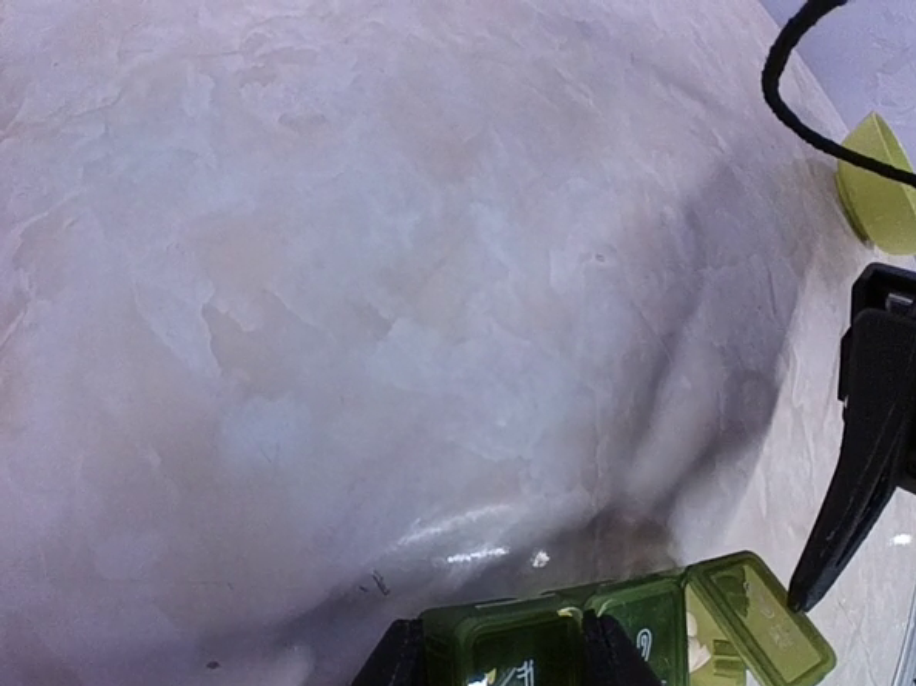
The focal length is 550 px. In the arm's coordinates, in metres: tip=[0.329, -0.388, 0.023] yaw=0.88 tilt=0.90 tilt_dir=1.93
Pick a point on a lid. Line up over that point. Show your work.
Lid: pixel (782, 648)
Where the gripper would land: (501, 640)
Error right in the image: about 0.055 m
Error up in the image: about -0.009 m
Image right, in the arm's axes = (cos(yaw), sin(yaw)) = (cos(0.88), sin(0.88)) = (0.637, 0.771)
Image up, in the arm's axes = (-sin(yaw), cos(yaw)) = (-0.771, 0.637)
Move = error right * image right + error up * image up = 0.055 * (0.637, 0.771) + (-0.009) * (-0.771, 0.637) = (0.042, 0.037) m
Goal = tip + move = (0.329, -0.388) + (0.042, 0.037) = (0.371, -0.351) m
Distance to move = sqrt(0.042^2 + 0.037^2) = 0.056 m
Already lined up (within 0.02 m)? 0.056 >= 0.02, so no
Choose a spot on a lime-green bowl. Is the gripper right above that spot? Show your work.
Lime-green bowl: pixel (889, 215)
Where the gripper would land: (501, 640)
Error right in the image: about 0.300 m
Error up in the image: about 0.199 m
Image right, in the arm's axes = (cos(yaw), sin(yaw)) = (cos(0.88), sin(0.88)) = (0.637, 0.771)
Image up, in the arm's axes = (-sin(yaw), cos(yaw)) = (-0.771, 0.637)
Move = error right * image right + error up * image up = 0.300 * (0.637, 0.771) + 0.199 * (-0.771, 0.637) = (0.038, 0.358) m
Goal = tip + move = (0.329, -0.388) + (0.038, 0.358) = (0.367, -0.030) m
Distance to move = sqrt(0.038^2 + 0.358^2) = 0.360 m
Lined up (within 0.02 m)? 0.360 >= 0.02, so no
